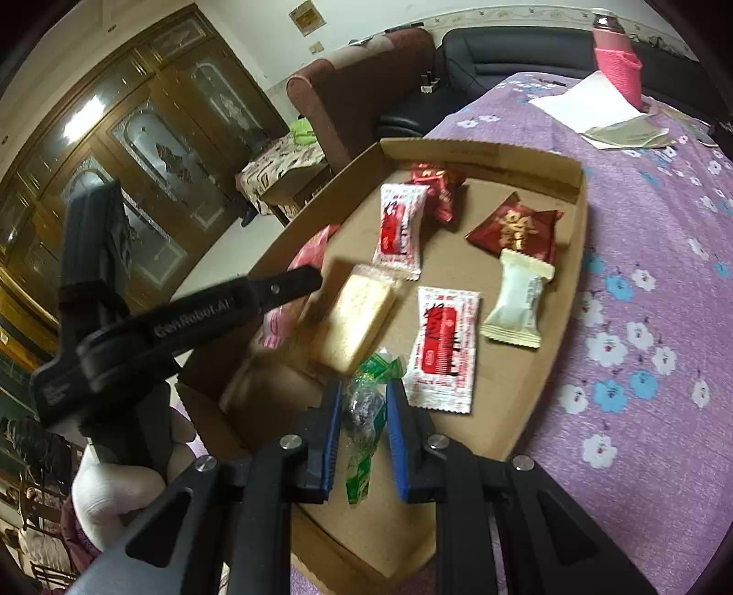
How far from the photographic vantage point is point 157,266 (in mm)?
2332

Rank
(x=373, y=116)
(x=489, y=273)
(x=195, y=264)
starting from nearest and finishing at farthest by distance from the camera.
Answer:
(x=489, y=273) < (x=373, y=116) < (x=195, y=264)

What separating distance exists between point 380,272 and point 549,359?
12.1 cm

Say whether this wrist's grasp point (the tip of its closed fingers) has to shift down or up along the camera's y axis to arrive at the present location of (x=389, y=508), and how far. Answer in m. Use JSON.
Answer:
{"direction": "down", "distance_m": 0.063}

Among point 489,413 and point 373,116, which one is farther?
point 373,116

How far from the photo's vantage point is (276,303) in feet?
0.482

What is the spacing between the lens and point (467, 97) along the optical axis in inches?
41.21

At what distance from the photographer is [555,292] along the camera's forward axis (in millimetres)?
139

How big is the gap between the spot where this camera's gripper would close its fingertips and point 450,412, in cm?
4.7

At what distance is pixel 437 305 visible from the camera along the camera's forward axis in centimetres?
15.6

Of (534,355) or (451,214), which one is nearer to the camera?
(534,355)

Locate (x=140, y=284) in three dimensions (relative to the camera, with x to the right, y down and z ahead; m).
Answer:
(-2.316, -0.327, 2.252)

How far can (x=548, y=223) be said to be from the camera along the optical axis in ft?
0.451

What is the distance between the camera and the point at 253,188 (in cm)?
208.2

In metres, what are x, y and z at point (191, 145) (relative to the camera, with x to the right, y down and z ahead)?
(-1.725, -1.724, 2.066)

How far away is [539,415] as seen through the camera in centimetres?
11.7

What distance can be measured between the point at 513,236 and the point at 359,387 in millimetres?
128

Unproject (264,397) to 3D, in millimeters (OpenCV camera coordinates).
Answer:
(-70, 59, 188)

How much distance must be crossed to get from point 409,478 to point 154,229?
313.1cm

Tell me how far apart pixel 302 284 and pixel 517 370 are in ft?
0.429

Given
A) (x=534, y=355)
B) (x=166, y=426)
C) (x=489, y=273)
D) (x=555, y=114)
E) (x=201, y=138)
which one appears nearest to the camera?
(x=166, y=426)

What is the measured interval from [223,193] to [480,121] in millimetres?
3026

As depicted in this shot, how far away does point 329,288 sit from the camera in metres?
0.216

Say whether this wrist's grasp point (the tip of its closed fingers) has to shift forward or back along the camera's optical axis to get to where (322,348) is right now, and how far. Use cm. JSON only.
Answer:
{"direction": "forward", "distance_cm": 4.4}

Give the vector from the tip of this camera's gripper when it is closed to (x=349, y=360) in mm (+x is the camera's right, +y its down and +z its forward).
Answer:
(-9, -10, 35)

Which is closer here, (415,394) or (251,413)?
(415,394)

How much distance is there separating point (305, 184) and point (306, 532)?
126.2cm
